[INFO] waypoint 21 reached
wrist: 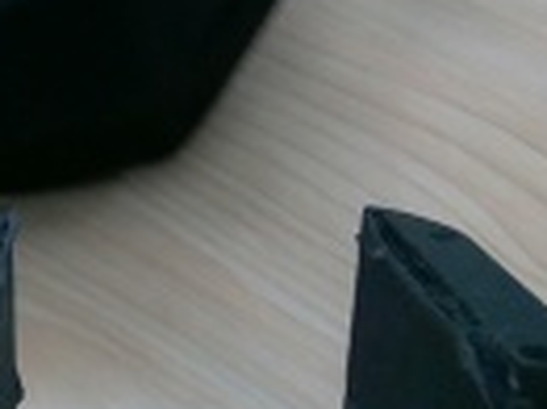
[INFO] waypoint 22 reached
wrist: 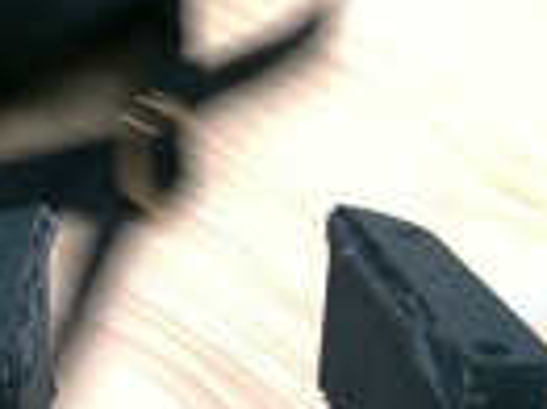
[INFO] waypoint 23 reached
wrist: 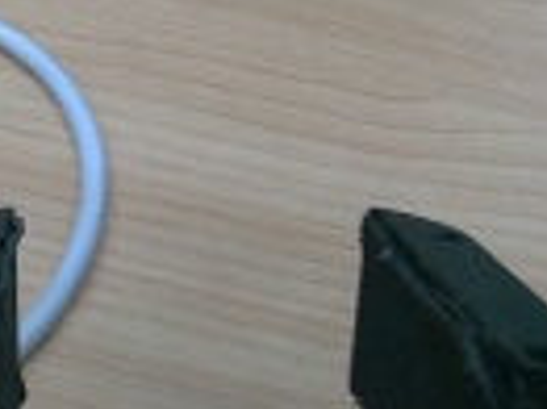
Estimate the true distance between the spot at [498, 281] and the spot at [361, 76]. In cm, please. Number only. 14.3
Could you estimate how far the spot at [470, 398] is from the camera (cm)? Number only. 8.1
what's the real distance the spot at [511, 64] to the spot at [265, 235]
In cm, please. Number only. 8.5
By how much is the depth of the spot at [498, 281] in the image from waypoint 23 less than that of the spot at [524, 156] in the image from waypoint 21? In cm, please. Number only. 15.6
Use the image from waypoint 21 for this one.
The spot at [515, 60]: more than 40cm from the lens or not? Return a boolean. False
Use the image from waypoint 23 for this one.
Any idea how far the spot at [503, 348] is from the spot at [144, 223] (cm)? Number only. 11.9
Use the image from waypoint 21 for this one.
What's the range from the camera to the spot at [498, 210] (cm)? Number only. 23.1
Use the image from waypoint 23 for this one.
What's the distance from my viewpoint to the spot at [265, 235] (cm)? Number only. 19.1
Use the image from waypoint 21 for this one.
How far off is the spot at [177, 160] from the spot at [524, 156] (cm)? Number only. 8.8
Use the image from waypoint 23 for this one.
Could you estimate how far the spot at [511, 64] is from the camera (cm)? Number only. 23.7
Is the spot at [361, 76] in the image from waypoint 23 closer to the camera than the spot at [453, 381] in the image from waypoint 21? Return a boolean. False
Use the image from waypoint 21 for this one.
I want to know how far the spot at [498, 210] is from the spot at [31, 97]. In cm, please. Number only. 11.6
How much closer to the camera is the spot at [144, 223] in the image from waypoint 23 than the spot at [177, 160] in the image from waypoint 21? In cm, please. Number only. 5.0
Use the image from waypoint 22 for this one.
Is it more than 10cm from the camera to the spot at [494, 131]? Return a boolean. True
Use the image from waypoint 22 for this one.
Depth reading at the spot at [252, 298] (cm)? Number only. 20.6
